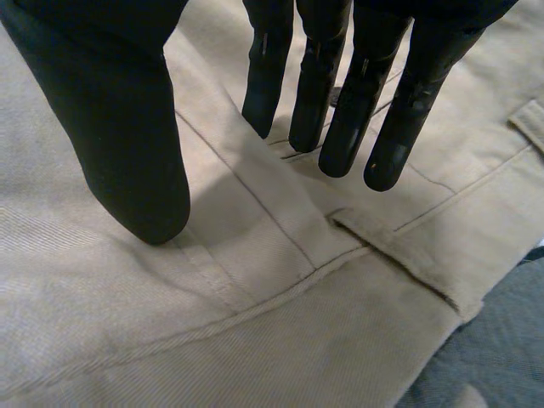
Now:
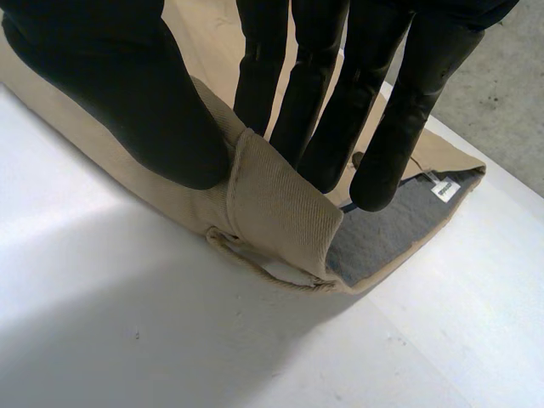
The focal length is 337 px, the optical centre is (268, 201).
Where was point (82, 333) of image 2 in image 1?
out of view
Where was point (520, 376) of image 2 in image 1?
out of view
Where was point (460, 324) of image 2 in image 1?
out of view
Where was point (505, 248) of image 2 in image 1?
out of view
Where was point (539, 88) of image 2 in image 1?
out of view
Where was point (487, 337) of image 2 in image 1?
out of view
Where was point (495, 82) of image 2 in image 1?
out of view
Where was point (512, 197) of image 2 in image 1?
out of view
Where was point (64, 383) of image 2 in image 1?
out of view
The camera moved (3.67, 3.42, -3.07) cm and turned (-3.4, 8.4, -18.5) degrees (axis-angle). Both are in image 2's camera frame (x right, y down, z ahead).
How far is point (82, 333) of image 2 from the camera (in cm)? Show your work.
In image 1: out of view, so can't triangulate
Depth: about 10.5 cm
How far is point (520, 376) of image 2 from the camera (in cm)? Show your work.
In image 1: out of view, so can't triangulate
Depth: about 17.6 cm
